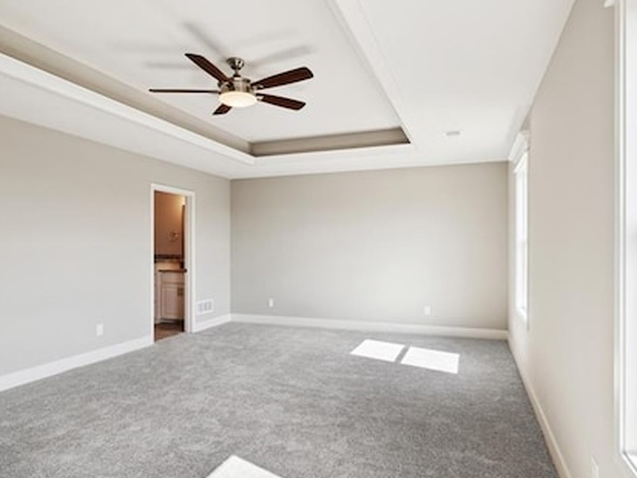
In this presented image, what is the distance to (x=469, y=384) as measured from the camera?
340cm

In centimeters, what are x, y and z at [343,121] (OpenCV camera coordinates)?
(29, -135, 437)

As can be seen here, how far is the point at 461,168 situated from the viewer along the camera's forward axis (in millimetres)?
5318

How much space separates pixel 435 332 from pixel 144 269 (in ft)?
13.4

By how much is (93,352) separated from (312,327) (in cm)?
293

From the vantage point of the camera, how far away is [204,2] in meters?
2.27

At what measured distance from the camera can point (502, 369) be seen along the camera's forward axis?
12.5 feet

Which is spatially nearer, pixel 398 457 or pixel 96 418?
pixel 398 457

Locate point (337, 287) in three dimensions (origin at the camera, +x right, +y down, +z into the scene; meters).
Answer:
(0.30, 0.78, 5.89)

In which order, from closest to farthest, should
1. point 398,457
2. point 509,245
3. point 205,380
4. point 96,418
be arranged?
point 398,457, point 96,418, point 205,380, point 509,245

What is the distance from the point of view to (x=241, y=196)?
6492mm

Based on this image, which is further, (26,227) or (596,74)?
(26,227)

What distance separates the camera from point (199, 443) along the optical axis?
2.44 metres

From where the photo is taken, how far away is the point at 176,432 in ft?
8.47

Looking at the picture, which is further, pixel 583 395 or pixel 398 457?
pixel 398 457

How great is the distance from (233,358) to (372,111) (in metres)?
3.16

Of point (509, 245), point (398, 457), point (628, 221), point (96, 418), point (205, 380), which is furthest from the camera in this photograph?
point (509, 245)

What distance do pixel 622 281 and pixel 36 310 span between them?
15.0 ft

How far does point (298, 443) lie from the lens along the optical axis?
2.42 meters

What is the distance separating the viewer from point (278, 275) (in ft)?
20.4

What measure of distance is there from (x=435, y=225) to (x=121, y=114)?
161 inches

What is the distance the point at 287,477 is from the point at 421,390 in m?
1.64

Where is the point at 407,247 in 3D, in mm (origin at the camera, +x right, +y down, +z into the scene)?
(1330, 138, 5539)
